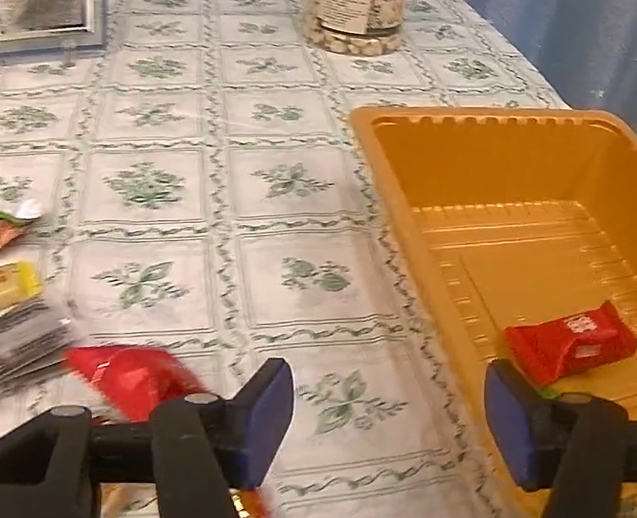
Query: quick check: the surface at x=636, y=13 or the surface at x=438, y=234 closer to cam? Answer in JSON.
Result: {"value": "surface at x=438, y=234"}
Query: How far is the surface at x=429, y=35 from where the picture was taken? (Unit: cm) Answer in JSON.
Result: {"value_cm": 63.1}
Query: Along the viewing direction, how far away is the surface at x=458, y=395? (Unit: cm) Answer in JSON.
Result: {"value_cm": 30.2}
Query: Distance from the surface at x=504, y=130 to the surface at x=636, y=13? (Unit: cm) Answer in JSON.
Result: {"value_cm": 66.0}
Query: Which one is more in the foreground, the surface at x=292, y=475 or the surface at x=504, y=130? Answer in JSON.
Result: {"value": "surface at x=292, y=475"}
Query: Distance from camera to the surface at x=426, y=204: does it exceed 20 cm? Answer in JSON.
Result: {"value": true}
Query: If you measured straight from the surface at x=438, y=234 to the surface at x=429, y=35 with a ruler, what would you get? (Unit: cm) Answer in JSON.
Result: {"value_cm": 33.2}
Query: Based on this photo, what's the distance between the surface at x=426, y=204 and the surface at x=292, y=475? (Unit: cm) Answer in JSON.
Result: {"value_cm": 21.5}
